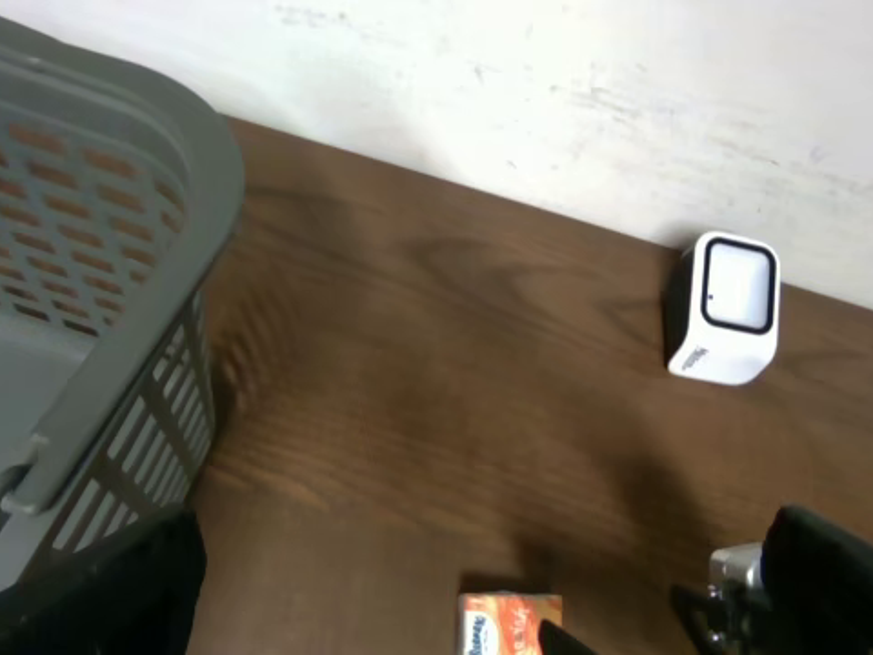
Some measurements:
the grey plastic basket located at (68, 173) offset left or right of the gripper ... left: 21.9cm
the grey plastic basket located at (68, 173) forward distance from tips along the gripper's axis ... 24.5cm
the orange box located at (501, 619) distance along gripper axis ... 20.5cm
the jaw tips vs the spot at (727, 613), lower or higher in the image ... higher
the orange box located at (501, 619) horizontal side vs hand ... right
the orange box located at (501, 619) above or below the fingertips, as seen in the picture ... below
